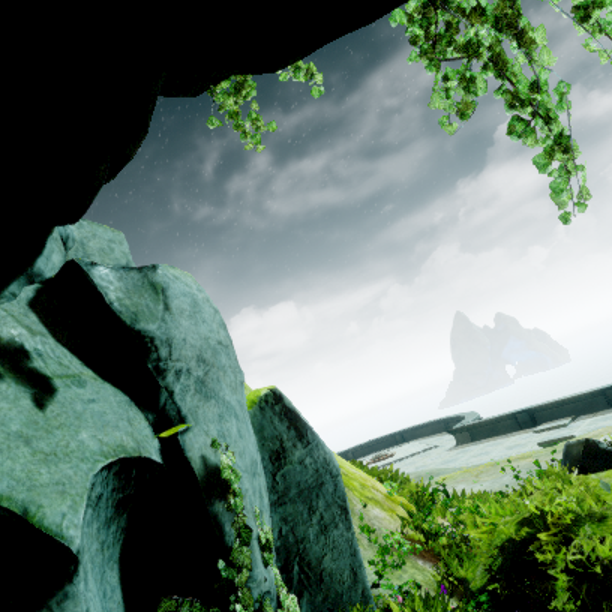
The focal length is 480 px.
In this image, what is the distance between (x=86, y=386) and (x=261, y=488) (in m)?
2.17

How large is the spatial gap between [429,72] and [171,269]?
11.1ft

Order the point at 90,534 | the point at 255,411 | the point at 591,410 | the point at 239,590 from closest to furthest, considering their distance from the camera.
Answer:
1. the point at 90,534
2. the point at 239,590
3. the point at 255,411
4. the point at 591,410

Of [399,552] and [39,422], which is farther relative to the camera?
[399,552]

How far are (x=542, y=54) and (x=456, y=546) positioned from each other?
20.1ft

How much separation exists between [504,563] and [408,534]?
78.3 inches

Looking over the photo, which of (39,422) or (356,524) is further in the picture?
(356,524)

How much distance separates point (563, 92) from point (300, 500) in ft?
15.5

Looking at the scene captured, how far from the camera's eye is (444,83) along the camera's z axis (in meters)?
5.06

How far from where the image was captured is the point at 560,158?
15.0 ft

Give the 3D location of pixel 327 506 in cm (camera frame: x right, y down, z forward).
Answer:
(22, 234, 560)

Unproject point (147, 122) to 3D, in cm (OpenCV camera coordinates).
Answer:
(-155, -177, 454)

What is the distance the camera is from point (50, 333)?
13.0ft

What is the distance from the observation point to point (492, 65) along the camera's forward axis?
4.79 m

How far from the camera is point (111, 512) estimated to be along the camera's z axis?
3396 mm

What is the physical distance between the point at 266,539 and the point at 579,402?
21.1 meters

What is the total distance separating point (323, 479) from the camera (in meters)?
5.75

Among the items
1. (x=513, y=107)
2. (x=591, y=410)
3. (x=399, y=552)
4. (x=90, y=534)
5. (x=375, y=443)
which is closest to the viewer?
(x=90, y=534)

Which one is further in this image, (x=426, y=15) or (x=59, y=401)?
(x=426, y=15)

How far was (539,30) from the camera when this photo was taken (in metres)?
4.61

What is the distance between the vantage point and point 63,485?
9.49 ft

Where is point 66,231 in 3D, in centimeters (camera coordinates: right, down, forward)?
(-265, -81, 501)

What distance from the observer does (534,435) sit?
825 inches
